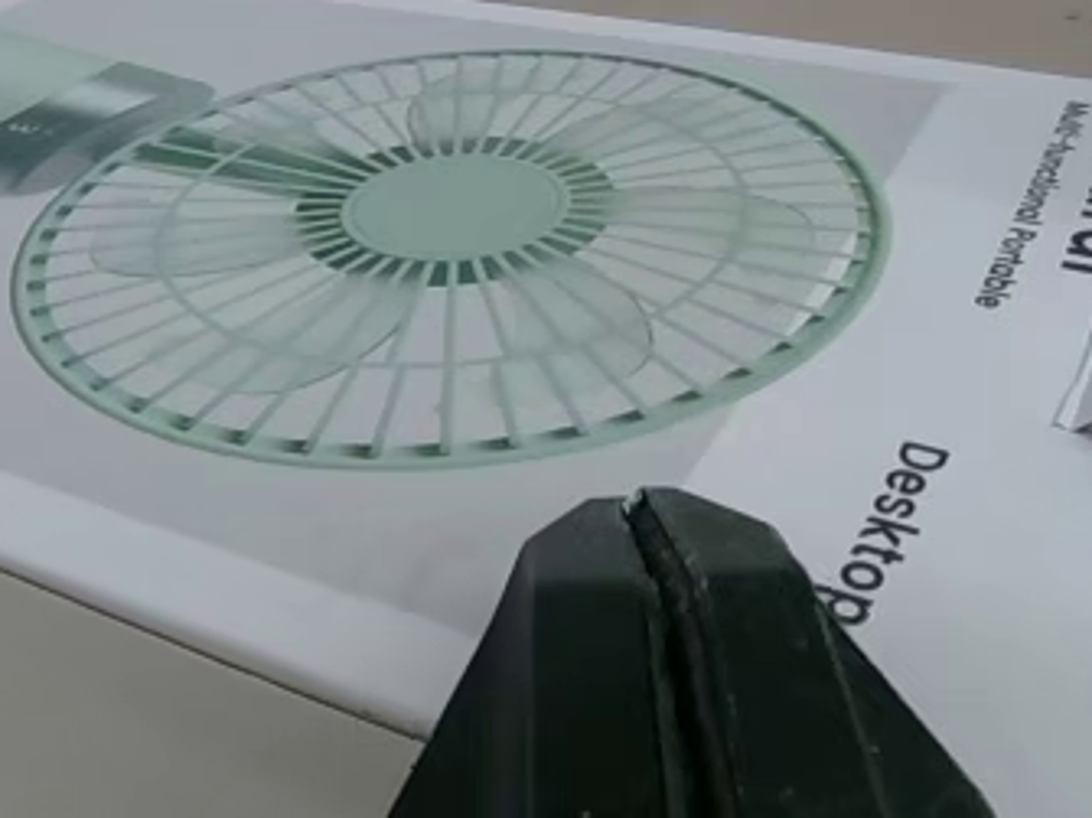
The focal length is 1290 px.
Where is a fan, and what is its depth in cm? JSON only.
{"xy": [510, 252], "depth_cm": 16.0}
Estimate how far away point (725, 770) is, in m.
0.064
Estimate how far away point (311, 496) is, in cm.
12.3
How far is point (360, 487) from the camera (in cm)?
12.4
